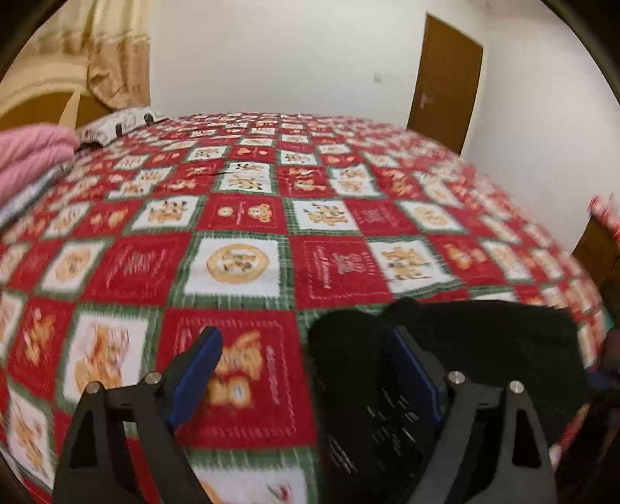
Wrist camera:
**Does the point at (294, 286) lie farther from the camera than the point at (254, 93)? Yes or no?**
No.

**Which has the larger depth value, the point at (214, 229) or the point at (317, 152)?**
The point at (317, 152).

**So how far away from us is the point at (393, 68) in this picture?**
1566 mm.

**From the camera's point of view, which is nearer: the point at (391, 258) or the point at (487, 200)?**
The point at (391, 258).

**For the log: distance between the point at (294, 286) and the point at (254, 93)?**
2057 mm.

